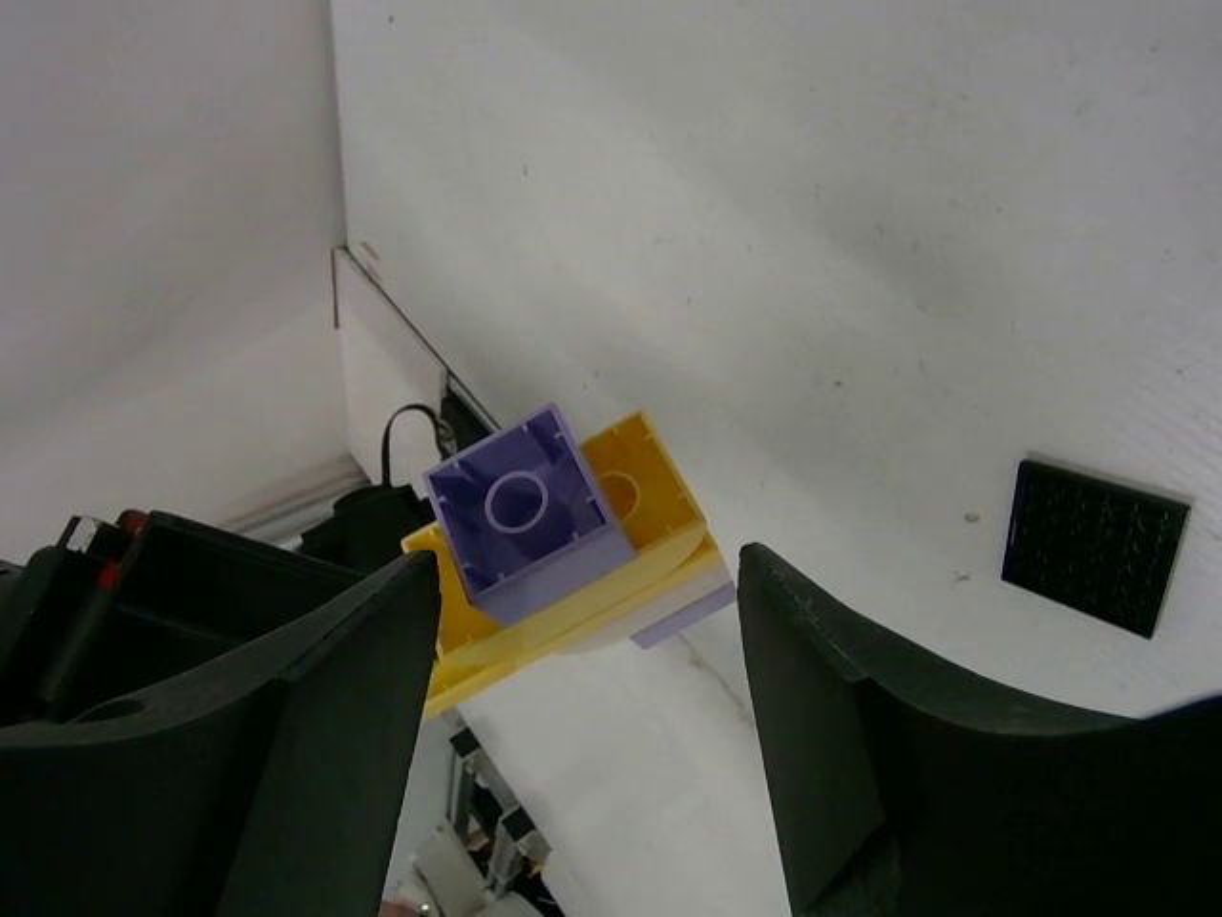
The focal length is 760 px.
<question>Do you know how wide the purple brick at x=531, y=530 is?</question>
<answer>Looks like 0.031 m.</answer>
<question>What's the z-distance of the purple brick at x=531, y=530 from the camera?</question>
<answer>Estimated at 0.148 m.</answer>
